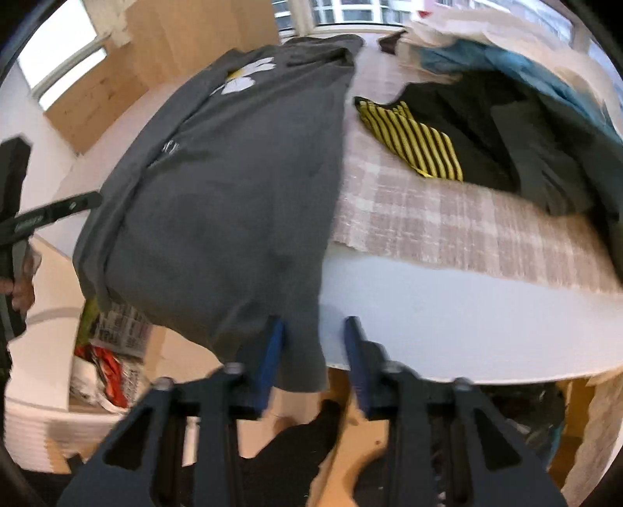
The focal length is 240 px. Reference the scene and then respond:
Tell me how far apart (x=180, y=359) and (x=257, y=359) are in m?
0.99

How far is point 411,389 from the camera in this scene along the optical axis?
0.07 meters

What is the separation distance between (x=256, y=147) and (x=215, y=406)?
0.20 m

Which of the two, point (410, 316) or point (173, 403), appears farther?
point (410, 316)

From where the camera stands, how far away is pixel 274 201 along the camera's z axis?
0.16 m

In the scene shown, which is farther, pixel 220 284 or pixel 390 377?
pixel 220 284

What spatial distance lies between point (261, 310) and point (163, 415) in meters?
0.09

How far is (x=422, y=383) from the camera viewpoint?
0.219ft

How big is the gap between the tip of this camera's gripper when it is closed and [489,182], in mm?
170

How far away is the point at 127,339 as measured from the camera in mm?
745

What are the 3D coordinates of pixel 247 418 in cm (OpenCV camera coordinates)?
(-2.2, 5.2, 6.5)

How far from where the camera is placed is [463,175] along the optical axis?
0.15 meters

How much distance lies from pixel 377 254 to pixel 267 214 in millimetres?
77

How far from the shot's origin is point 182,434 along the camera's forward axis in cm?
5.5

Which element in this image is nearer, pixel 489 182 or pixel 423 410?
pixel 423 410

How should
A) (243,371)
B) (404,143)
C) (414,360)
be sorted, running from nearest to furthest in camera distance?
1. (243,371)
2. (414,360)
3. (404,143)

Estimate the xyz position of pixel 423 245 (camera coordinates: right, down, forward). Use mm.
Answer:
(69, -10, 138)

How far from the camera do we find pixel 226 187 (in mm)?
177

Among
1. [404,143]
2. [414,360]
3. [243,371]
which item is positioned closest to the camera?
[243,371]

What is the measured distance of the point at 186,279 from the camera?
0.15 metres

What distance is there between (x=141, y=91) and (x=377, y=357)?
3.381 feet

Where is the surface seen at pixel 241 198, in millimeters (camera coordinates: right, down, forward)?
(-53, -47, 170)

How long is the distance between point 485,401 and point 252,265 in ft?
0.46

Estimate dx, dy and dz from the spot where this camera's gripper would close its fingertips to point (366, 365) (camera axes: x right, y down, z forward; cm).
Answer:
(1.9, 0.2, -4.9)

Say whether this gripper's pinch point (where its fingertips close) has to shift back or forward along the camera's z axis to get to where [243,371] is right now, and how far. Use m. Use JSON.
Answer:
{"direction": "back", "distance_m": 0.054}

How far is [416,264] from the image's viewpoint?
0.446ft

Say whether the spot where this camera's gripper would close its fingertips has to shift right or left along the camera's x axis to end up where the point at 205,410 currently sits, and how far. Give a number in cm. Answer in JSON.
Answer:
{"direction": "left", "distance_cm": 3.2}
